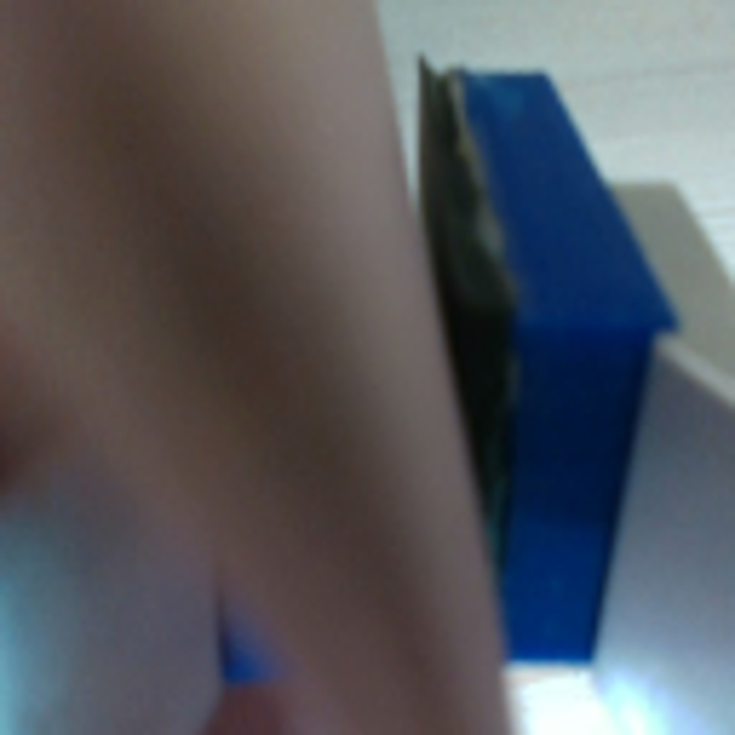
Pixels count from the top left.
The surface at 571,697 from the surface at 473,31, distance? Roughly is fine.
about 7 inches
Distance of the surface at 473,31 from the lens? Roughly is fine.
about 5 inches
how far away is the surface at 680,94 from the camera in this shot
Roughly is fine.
about 5 inches
